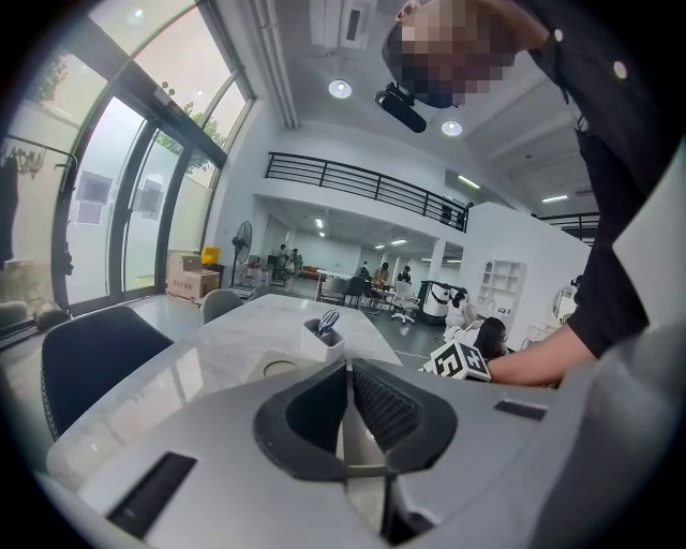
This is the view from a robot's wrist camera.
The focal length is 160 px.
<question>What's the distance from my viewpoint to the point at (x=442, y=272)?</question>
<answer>Roughly 6.13 meters from the viewpoint.</answer>
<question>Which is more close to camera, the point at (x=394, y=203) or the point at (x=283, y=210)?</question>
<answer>Going with the point at (x=394, y=203).</answer>
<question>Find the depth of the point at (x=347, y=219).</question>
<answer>Around 4.63 meters.</answer>
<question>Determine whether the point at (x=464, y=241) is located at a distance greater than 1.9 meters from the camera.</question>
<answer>yes</answer>
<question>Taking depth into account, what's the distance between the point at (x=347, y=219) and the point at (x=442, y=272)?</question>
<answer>4.53 meters</answer>
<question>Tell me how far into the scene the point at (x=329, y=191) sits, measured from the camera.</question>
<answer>Depth: 3.62 meters.</answer>
